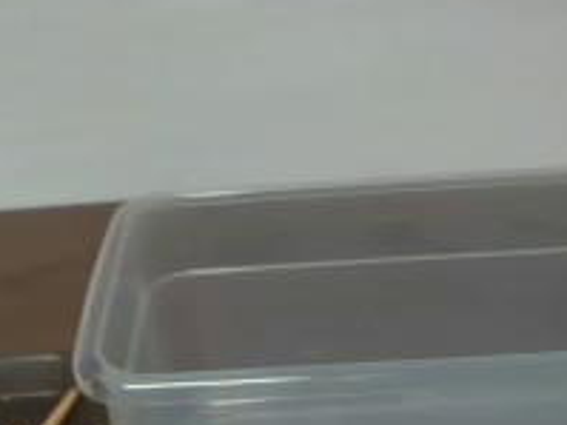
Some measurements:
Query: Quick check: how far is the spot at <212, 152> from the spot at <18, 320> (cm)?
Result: They're about 18.1 cm apart.
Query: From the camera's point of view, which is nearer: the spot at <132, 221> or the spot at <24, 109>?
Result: The closer one is the spot at <132, 221>.
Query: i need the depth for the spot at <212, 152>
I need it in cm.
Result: Estimated at 59.9 cm.
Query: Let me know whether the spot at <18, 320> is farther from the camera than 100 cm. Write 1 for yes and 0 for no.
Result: 0
